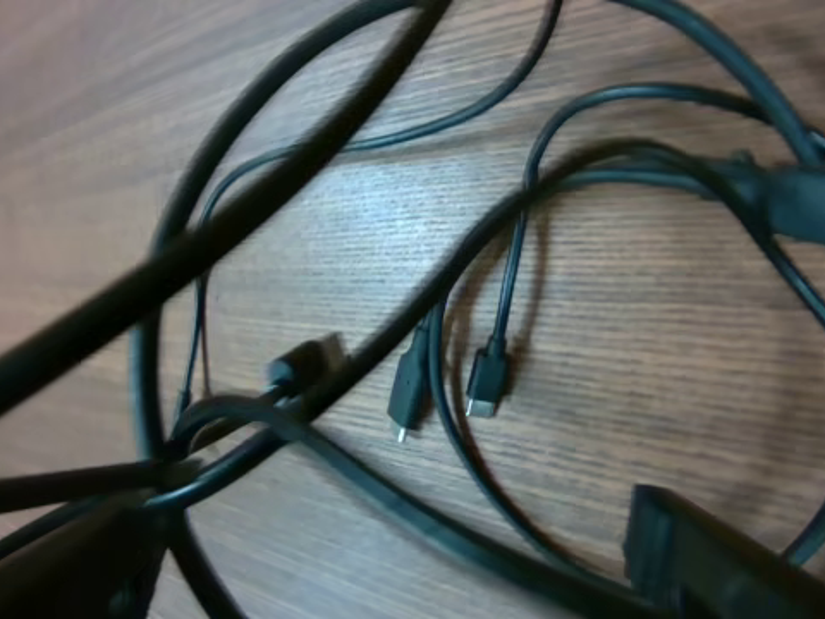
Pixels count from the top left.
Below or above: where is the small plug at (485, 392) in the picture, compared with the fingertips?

Above

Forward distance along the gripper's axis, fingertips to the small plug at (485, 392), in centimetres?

About 7.2 cm

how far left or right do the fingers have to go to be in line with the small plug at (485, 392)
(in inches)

Right by 0.9 in

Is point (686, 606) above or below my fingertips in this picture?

Below

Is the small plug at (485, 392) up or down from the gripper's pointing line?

Down

